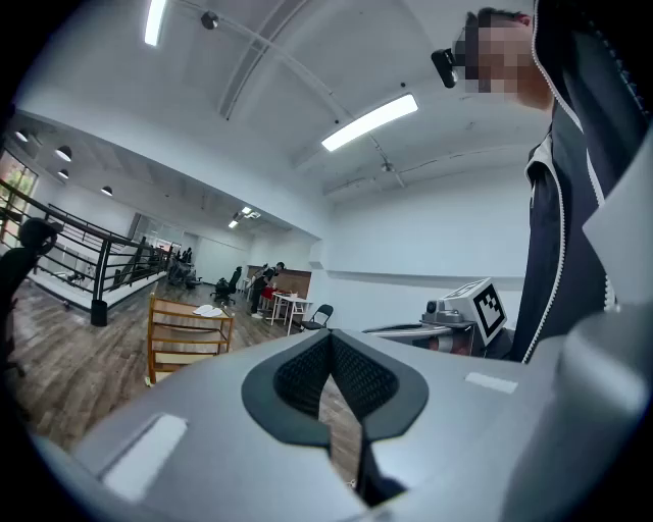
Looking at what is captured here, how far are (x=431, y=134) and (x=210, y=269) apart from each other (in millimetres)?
7871

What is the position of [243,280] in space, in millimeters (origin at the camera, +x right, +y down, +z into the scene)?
(-3645, 1092, 6146)

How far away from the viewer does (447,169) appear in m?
1.87

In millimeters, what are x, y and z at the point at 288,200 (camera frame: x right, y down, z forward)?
(-747, -1062, 2793)

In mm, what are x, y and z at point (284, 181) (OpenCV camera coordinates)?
(-827, -1416, 2721)

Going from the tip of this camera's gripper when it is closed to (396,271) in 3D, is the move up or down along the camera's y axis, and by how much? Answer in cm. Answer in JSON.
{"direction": "down", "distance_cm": 19.2}

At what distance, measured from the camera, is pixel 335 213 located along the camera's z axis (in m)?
3.52

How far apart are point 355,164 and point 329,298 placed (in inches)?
105.17

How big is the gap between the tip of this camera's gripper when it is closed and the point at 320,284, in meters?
3.23

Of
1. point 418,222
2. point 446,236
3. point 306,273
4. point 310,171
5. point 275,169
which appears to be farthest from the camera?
point 306,273

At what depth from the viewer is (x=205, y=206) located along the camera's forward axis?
554.4 centimetres

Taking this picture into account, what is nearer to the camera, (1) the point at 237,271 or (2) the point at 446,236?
(2) the point at 446,236

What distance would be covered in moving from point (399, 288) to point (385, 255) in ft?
1.89

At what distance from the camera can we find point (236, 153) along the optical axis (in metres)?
2.07

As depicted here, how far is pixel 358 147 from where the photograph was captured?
2.19 m

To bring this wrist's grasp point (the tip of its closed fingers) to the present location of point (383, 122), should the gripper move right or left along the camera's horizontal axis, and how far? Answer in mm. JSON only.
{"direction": "right", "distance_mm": 590}

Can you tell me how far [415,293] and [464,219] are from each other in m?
1.28

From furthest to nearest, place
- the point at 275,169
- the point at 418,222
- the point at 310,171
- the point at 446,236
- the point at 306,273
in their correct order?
the point at 306,273 > the point at 310,171 > the point at 275,169 > the point at 418,222 > the point at 446,236

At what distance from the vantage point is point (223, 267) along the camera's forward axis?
19.395 ft

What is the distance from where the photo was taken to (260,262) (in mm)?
5871

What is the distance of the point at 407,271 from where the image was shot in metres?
2.13

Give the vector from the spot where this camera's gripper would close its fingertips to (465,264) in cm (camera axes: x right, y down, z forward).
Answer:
(178.7, 6.1, 148.8)

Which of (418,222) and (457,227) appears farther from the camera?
(418,222)

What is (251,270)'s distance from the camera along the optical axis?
240.80 inches

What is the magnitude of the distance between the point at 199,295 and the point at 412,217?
5.83 metres

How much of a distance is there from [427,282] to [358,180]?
211.6 cm

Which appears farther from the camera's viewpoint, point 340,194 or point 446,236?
point 340,194
